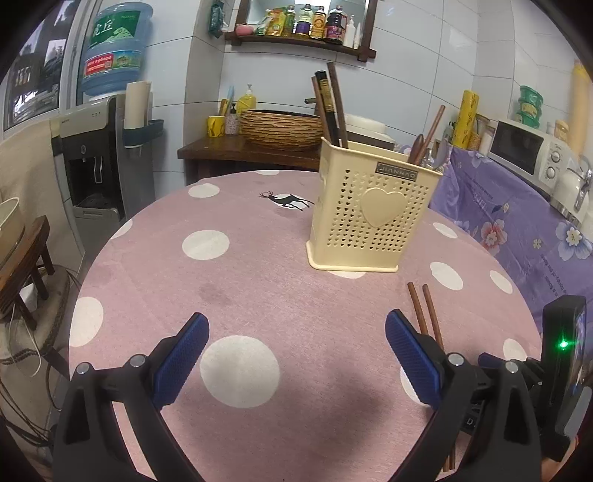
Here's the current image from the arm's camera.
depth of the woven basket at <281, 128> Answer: 72.9 cm
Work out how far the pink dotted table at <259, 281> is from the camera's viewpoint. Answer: 25.9 cm
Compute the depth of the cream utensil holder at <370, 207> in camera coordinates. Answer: 23.8 cm
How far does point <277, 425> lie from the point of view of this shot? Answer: 13.5 cm
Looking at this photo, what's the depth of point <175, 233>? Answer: 30.8 cm
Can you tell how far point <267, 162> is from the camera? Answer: 77.0 cm
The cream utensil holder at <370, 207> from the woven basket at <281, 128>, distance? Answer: 63.8 cm
